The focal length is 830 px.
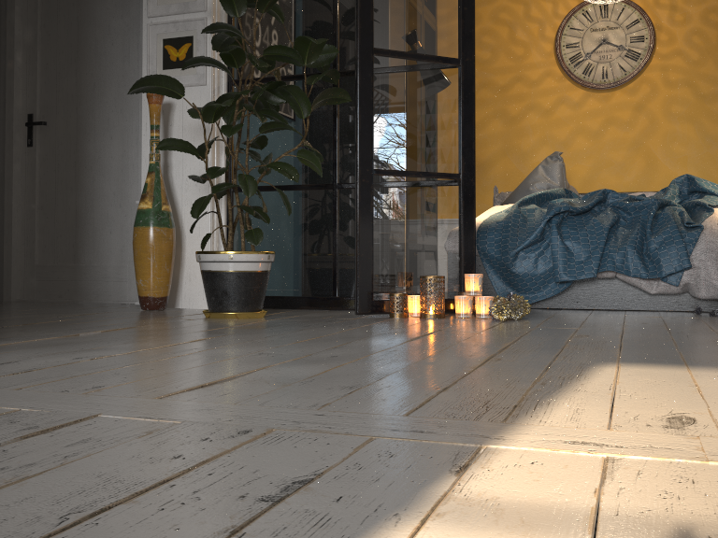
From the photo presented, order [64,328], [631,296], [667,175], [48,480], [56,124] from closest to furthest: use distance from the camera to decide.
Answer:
[48,480], [64,328], [631,296], [56,124], [667,175]

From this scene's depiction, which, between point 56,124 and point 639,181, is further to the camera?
point 639,181

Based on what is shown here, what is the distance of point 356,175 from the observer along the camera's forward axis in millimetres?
3718

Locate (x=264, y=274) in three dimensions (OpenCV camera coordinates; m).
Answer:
(-0.42, 0.02, 3.65)

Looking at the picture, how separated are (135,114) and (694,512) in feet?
14.7

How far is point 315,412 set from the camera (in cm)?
139

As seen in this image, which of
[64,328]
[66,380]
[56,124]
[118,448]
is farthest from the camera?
[56,124]

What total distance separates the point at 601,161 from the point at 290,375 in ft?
16.6

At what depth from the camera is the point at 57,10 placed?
503 cm

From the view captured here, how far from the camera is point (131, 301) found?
486cm

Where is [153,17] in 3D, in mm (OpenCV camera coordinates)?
(-1110, -1362, 4388)

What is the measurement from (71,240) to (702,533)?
4.72m

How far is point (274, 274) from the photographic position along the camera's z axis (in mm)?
4348

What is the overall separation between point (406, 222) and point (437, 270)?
281 millimetres

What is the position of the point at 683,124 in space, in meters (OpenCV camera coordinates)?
(2.41, -1.08, 6.20)

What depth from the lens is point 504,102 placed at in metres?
6.61

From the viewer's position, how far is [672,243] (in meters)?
4.08

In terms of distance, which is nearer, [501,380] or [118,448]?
[118,448]

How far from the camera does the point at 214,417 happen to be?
134 centimetres

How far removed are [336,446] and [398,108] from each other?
2.86 metres

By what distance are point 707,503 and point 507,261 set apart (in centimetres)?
347

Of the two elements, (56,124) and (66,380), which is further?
(56,124)

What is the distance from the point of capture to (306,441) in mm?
1174
